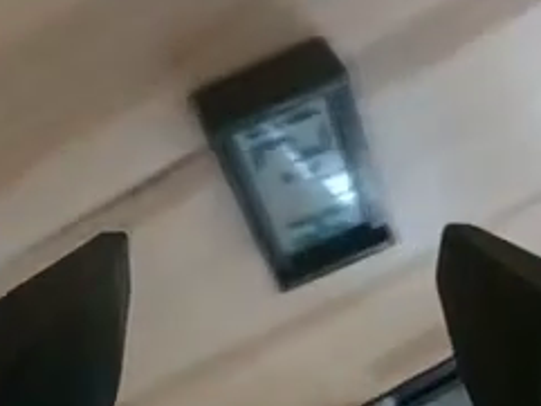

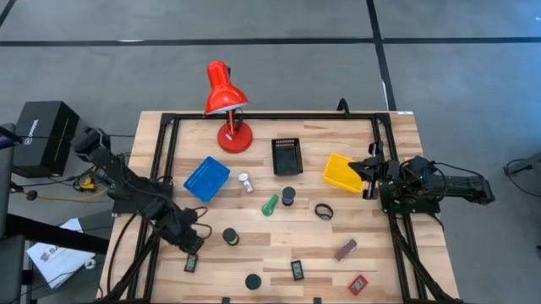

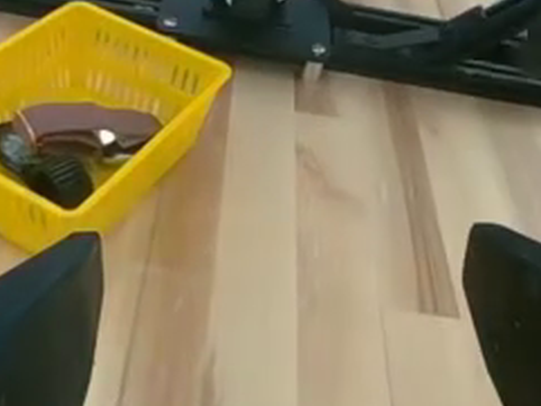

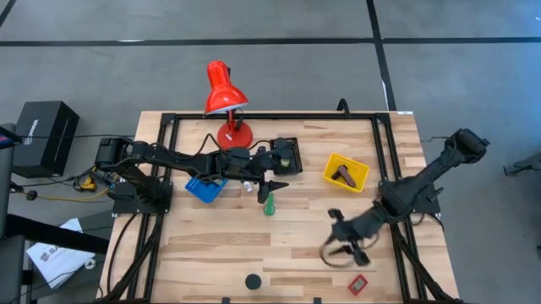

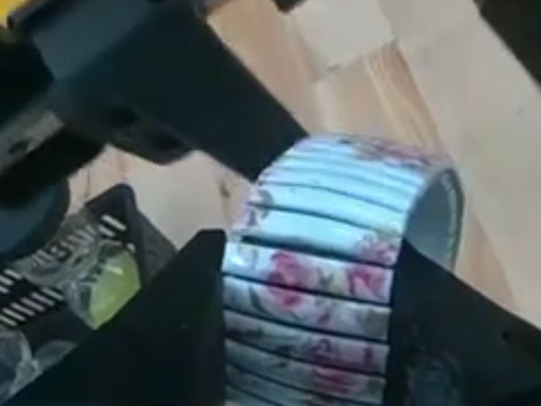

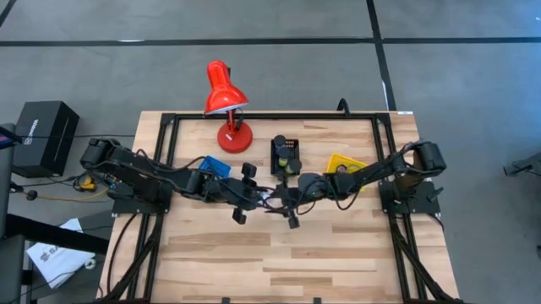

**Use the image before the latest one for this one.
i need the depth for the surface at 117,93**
12.0 cm

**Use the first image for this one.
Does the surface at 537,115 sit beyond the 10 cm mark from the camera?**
Yes

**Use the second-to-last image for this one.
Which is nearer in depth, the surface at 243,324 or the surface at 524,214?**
The surface at 243,324

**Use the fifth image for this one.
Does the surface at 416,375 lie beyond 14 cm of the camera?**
No

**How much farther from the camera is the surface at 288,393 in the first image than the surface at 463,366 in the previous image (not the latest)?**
20.2 cm

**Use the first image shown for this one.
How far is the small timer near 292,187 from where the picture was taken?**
18.9 cm

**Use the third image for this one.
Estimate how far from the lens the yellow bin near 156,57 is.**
42.7 cm

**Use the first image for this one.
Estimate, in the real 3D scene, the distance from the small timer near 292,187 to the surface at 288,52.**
3.6 cm

